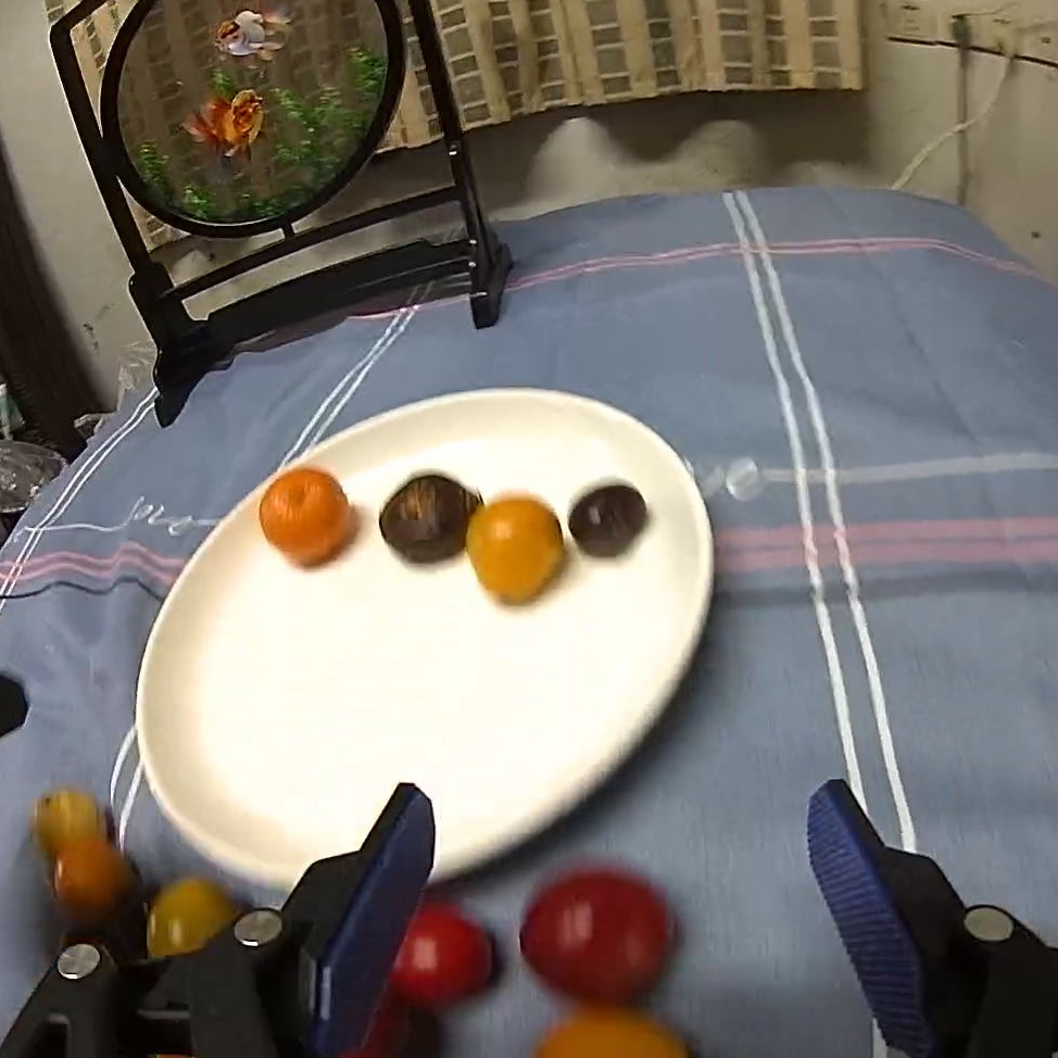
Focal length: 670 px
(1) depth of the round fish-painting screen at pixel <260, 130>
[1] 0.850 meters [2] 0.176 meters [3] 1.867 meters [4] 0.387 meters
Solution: [4] 0.387 meters
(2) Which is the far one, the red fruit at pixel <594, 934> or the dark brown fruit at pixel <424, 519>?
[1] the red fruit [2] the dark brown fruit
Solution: [2] the dark brown fruit
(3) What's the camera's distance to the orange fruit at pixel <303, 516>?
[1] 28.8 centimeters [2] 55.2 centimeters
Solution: [1] 28.8 centimeters
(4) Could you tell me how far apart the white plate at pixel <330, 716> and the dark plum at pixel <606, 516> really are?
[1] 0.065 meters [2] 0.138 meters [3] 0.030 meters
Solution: [2] 0.138 meters
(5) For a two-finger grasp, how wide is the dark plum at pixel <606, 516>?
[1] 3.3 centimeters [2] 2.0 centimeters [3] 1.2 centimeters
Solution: [1] 3.3 centimeters
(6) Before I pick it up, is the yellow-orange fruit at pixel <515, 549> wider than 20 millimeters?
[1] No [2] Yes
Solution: [2] Yes
